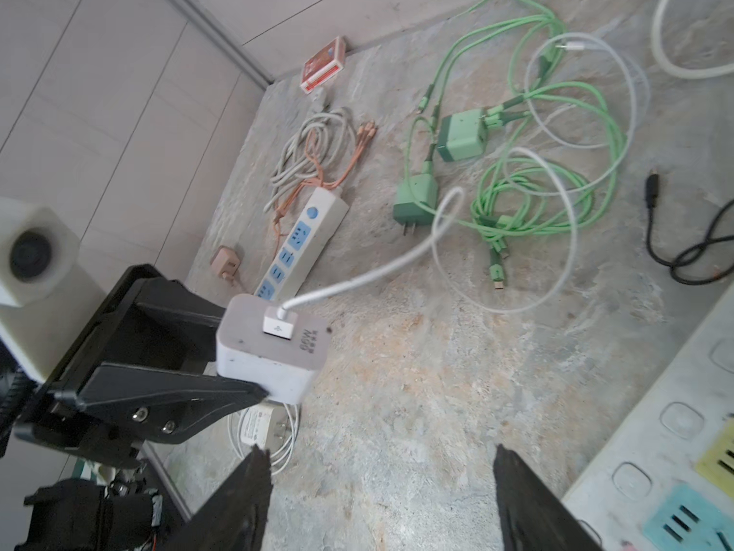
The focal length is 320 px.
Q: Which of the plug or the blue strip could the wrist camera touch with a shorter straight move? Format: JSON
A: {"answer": "the plug"}
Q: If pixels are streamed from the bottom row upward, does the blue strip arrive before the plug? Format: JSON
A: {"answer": "no"}
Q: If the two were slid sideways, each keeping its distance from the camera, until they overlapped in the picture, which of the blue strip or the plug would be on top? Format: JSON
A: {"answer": "the plug"}
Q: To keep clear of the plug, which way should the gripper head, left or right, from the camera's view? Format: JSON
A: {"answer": "right"}
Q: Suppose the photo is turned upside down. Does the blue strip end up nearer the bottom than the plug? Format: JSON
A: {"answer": "yes"}
